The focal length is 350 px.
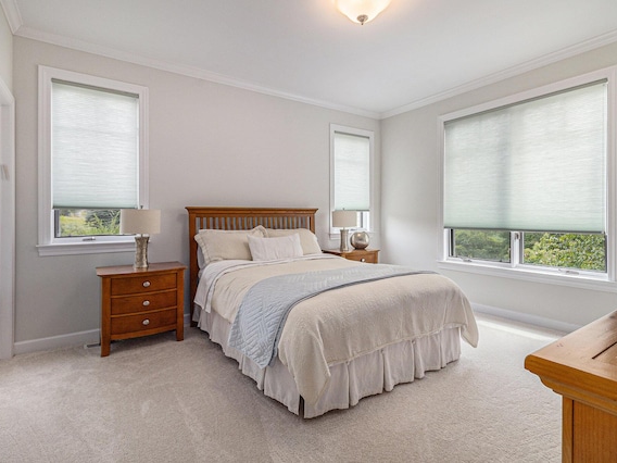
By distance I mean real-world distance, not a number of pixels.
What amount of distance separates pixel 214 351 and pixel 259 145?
8.45ft

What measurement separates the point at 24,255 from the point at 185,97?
2241 millimetres

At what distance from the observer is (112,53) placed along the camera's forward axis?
3.46 m

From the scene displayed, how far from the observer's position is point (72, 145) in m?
3.30

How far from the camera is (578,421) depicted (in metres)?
0.64

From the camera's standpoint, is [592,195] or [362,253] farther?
[362,253]

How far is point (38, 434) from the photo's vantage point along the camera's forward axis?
6.42 ft

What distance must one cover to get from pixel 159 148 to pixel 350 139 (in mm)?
2846

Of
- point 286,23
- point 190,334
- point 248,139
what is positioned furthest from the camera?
point 248,139

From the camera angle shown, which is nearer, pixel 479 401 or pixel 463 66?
pixel 479 401

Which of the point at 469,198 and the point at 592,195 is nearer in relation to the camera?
the point at 592,195

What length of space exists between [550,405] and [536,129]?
287cm

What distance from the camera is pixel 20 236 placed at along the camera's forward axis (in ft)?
10.1

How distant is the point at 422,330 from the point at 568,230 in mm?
2165

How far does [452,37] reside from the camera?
324cm

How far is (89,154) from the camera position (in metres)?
3.38

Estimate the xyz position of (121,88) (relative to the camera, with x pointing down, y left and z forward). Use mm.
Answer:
(-1455, 1909, 3524)

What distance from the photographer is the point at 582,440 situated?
640 mm

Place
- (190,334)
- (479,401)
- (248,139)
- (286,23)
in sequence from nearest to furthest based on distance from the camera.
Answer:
(479,401)
(286,23)
(190,334)
(248,139)

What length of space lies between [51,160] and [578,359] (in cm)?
394

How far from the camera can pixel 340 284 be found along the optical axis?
2.47m

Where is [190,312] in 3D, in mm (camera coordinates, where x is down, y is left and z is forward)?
(895, 1307, 3843)

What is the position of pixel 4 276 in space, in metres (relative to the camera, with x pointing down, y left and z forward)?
(0.39, 2.60, 2.96)
